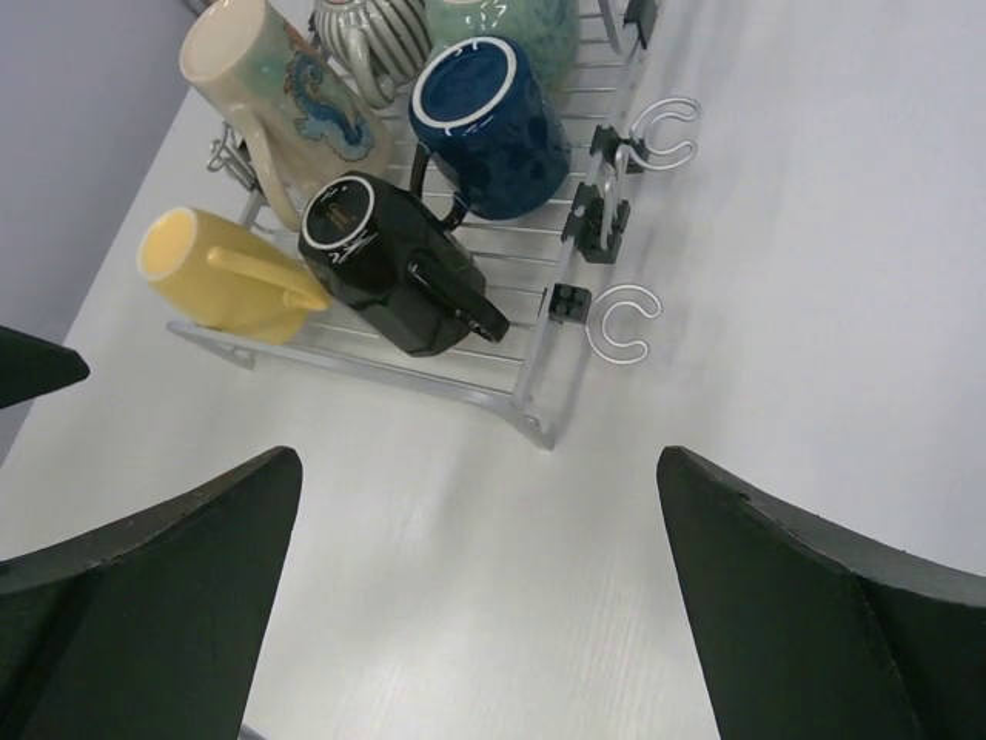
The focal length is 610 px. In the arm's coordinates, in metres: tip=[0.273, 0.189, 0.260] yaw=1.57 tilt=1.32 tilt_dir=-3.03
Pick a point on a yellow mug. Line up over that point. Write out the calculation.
Yellow mug: pixel (231, 278)
Where the gripper would land: (646, 568)
Error right in the picture ≈ -0.238 m
Error up in the picture ≈ 0.184 m
Picture right, in the arm's axes = (cos(yaw), sin(yaw)) = (cos(1.57), sin(1.57)) = (0.001, 1.000)
Picture up, in the arm's axes = (-sin(yaw), cos(yaw)) = (-1.000, 0.001)
Move = error right × picture right + error up × picture up = -0.238 × (0.001, 1.000) + 0.184 × (-1.000, 0.001) = (-0.184, -0.238) m
Target = tip + move = (0.273, 0.189) + (-0.184, -0.238) = (0.089, -0.049) m
Distance to move = √((-0.184)² + (-0.238)²) = 0.301 m
Already lined up (within 0.02 m)? 0.301 ≥ 0.02, so no
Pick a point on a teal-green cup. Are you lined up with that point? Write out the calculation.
Teal-green cup: pixel (516, 23)
Where the gripper would land: (646, 568)
Error right in the picture ≈ -0.028 m
Error up in the picture ≈ 0.325 m
Picture right, in the arm's axes = (cos(yaw), sin(yaw)) = (cos(1.57), sin(1.57)) = (0.001, 1.000)
Picture up, in the arm's axes = (-sin(yaw), cos(yaw)) = (-1.000, 0.001)
Move = error right × picture right + error up × picture up = -0.028 × (0.001, 1.000) + 0.325 × (-1.000, 0.001) = (-0.325, -0.028) m
Target = tip + move = (0.273, 0.189) + (-0.325, -0.028) = (-0.052, 0.161) m
Distance to move = √((-0.325)² + (-0.028)²) = 0.326 m
Lined up (within 0.02 m)? 0.326 ≥ 0.02, so no
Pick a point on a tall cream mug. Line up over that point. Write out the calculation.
Tall cream mug: pixel (278, 116)
Where the gripper would land: (646, 568)
Error right in the picture ≈ -0.195 m
Error up in the picture ≈ 0.289 m
Picture right, in the arm's axes = (cos(yaw), sin(yaw)) = (cos(1.57), sin(1.57)) = (0.001, 1.000)
Picture up, in the arm's axes = (-sin(yaw), cos(yaw)) = (-1.000, 0.001)
Move = error right × picture right + error up × picture up = -0.195 × (0.001, 1.000) + 0.289 × (-1.000, 0.001) = (-0.289, -0.195) m
Target = tip + move = (0.273, 0.189) + (-0.289, -0.195) = (-0.016, -0.006) m
Distance to move = √((-0.289)² + (-0.195)²) = 0.349 m
Already lined up (within 0.02 m)? 0.349 ≥ 0.02, so no
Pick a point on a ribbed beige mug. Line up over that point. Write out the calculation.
Ribbed beige mug: pixel (370, 31)
Where the gripper would land: (646, 568)
Error right in the picture ≈ -0.150 m
Error up in the picture ≈ 0.390 m
Picture right, in the arm's axes = (cos(yaw), sin(yaw)) = (cos(1.57), sin(1.57)) = (0.001, 1.000)
Picture up, in the arm's axes = (-sin(yaw), cos(yaw)) = (-1.000, 0.001)
Move = error right × picture right + error up × picture up = -0.150 × (0.001, 1.000) + 0.390 × (-1.000, 0.001) = (-0.390, -0.150) m
Target = tip + move = (0.273, 0.189) + (-0.390, -0.150) = (-0.117, 0.039) m
Distance to move = √((-0.390)² + (-0.150)²) = 0.418 m
Already lined up (within 0.02 m)? 0.418 ≥ 0.02, so no
